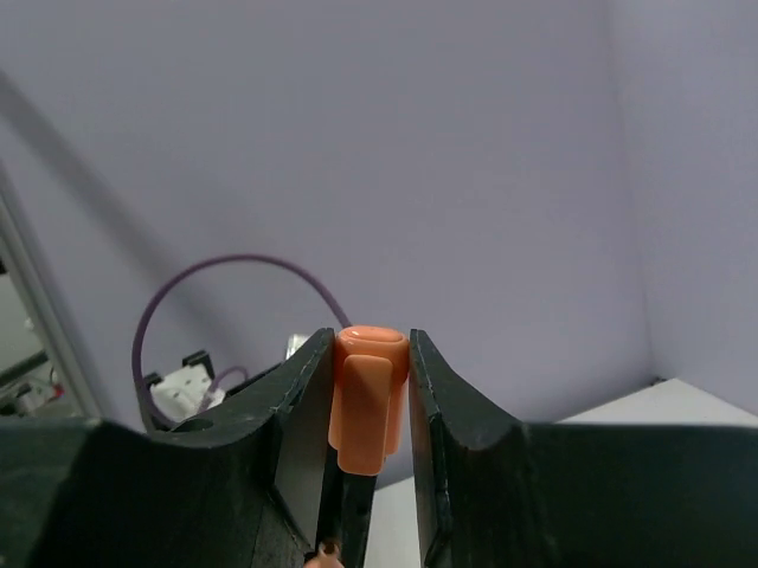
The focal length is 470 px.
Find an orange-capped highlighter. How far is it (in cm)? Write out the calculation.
Location: (370, 354)
Opposite edges: (364, 475), (373, 327)
Apparent size = sqrt((373 - 364)**2 + (475 - 327)**2) = 148 px
Real size ~ 4.5 cm
Distance from the camera = focal length * real size / apparent size = 470 * 4.5 / 148 = 14.3 cm
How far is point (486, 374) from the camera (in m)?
0.883
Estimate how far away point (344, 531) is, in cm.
28.1
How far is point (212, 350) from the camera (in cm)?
76.6
